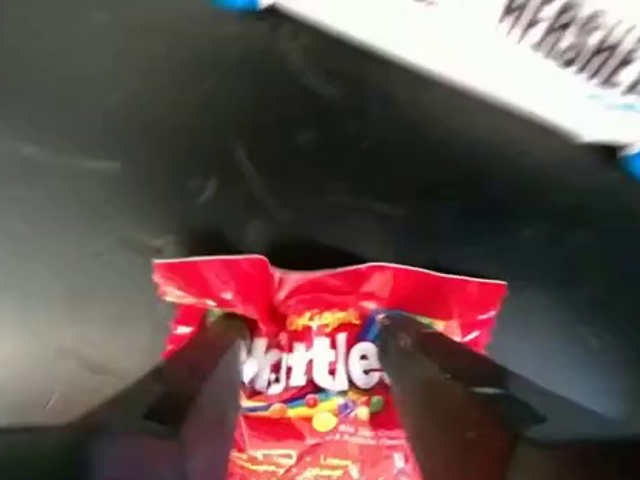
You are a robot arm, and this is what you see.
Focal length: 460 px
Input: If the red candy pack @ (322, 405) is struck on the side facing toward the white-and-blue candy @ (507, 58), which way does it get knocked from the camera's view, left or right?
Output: Left.
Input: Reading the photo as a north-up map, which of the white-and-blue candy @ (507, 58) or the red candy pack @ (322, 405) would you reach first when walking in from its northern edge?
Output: The white-and-blue candy.
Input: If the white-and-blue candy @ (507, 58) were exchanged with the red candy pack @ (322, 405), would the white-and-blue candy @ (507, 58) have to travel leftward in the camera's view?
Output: Yes.
